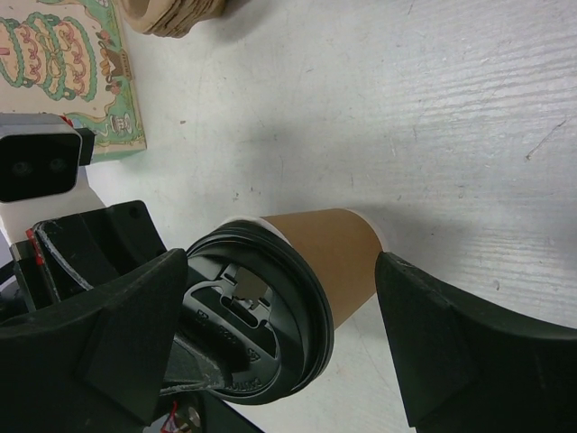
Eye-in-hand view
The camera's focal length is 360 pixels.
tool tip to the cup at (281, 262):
0.6 cm
